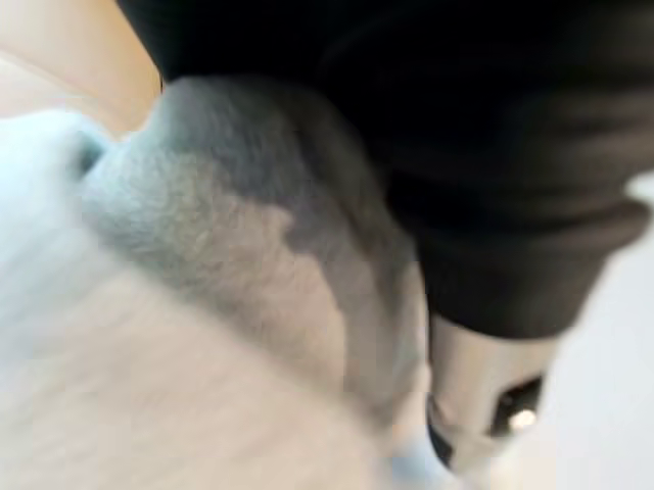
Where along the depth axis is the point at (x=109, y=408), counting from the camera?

~2 in.

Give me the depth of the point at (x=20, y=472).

~2 in.

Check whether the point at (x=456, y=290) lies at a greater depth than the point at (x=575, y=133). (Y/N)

Y.

